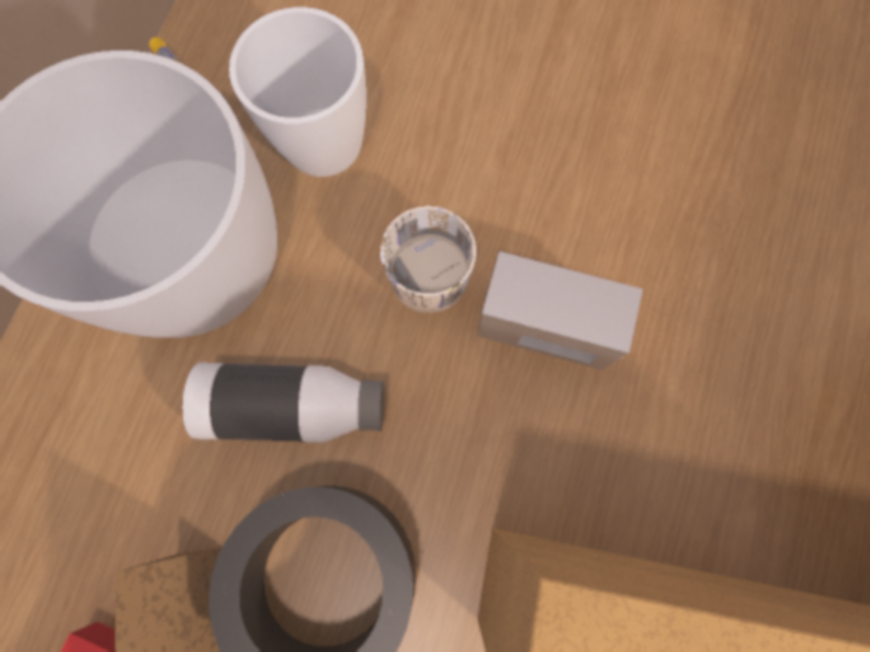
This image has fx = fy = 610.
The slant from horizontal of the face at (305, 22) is 88 degrees.
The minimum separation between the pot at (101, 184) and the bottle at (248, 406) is 2.1 centimeters.
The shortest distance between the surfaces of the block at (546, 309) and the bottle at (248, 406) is 6.8 centimeters.
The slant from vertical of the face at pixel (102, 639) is 2 degrees.
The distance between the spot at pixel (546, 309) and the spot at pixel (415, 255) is 10.7 centimeters.
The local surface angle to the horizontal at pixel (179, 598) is 69 degrees.
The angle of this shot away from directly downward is 14 degrees.
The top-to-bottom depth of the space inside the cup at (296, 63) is 8.3 centimeters.
